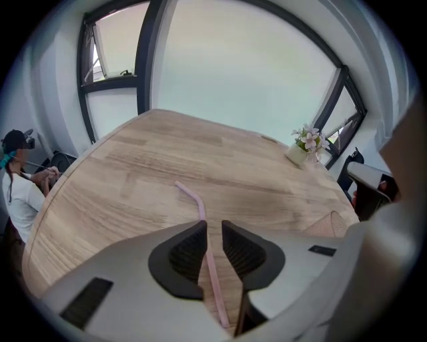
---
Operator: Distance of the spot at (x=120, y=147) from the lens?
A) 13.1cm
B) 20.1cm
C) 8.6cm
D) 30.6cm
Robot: B
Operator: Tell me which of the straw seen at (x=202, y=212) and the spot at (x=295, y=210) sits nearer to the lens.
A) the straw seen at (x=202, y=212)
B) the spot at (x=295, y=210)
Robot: A
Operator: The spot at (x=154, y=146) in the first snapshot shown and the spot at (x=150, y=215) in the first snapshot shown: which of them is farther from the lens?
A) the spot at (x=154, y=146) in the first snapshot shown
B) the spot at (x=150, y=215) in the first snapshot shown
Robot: A
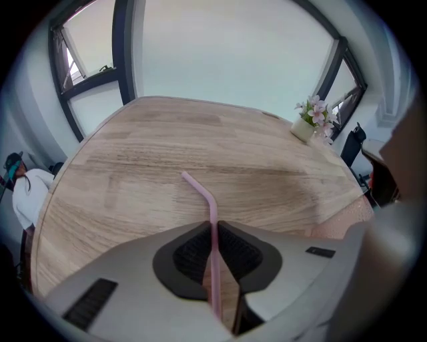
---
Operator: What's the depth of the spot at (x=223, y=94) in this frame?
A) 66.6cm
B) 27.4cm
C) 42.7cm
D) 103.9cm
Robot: A
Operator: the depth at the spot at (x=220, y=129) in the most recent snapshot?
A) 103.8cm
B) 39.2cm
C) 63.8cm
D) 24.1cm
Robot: D
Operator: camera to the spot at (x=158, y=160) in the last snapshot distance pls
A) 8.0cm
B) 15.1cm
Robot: B
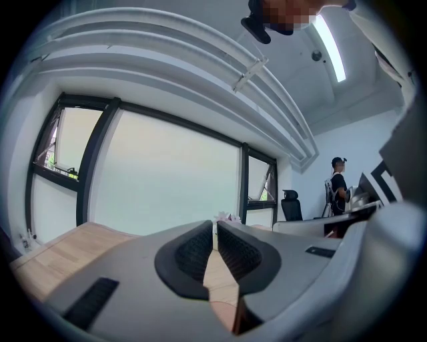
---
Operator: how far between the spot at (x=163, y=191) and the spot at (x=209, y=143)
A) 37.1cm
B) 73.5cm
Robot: B
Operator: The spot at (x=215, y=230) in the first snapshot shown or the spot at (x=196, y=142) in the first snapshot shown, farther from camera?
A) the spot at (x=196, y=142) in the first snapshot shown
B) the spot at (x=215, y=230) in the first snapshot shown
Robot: A
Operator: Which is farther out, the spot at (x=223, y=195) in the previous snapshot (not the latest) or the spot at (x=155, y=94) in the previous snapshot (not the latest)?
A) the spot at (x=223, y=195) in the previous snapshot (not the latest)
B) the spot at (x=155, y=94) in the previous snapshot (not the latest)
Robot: B
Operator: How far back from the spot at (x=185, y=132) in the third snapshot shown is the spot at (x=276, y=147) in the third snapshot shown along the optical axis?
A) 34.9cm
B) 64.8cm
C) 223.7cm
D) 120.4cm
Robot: A
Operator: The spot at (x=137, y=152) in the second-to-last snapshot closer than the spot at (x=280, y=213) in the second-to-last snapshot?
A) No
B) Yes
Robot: A
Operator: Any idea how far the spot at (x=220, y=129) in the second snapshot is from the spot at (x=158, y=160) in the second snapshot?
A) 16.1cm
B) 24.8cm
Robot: A
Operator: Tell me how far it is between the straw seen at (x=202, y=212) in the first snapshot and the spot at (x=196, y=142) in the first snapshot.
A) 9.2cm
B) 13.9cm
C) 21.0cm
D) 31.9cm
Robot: C
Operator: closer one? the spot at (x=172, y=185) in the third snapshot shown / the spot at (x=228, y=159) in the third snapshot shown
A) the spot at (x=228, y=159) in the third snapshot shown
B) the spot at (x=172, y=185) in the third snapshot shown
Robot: B
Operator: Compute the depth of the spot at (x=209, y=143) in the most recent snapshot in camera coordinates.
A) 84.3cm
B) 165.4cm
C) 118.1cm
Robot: C
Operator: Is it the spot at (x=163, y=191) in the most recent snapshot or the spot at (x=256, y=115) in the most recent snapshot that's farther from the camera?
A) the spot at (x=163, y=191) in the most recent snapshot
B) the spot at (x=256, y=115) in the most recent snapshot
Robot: B
